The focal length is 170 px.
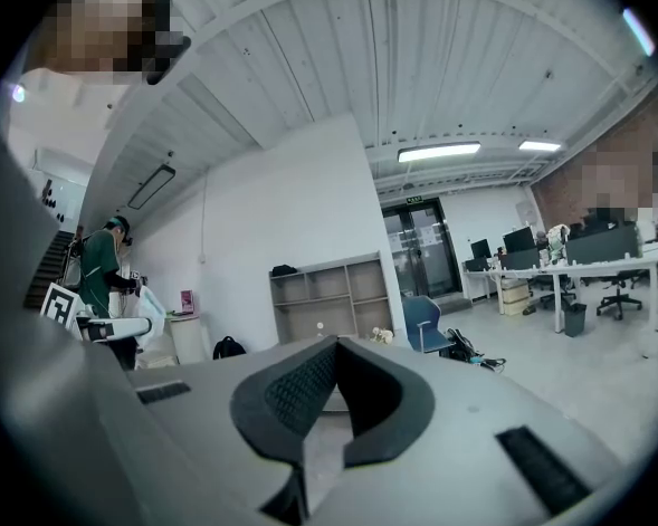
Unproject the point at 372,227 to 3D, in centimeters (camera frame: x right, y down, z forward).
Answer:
(34.7, -28.5, 129.6)

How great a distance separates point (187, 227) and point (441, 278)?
5.030 meters

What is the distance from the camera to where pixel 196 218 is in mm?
1845

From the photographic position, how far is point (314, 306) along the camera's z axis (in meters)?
1.369

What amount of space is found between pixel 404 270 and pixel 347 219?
10.002 feet

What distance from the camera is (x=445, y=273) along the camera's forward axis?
3.584 m

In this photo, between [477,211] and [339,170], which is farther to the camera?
[477,211]

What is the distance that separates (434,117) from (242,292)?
3.081 m

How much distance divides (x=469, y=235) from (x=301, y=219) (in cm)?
418.7

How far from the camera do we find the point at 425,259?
372.7cm

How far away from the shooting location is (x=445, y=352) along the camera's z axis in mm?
1434

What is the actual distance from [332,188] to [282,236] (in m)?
0.622

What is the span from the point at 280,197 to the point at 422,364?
168.2cm

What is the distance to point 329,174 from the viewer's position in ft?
4.649

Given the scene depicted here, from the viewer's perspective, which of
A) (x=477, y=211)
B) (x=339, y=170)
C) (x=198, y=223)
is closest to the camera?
(x=339, y=170)

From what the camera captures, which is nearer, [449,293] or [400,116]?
[400,116]

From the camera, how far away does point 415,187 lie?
136.87 inches

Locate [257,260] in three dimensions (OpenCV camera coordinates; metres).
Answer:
(-0.676, -0.017, 1.534)

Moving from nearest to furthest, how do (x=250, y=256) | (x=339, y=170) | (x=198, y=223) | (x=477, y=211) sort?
(x=339, y=170) < (x=250, y=256) < (x=198, y=223) < (x=477, y=211)

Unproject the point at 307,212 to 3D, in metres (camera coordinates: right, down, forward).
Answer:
(-0.189, -0.442, 1.438)

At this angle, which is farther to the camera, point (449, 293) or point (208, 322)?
point (449, 293)

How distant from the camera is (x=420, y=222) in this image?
12.457 feet

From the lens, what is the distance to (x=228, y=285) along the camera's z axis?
5.287 feet
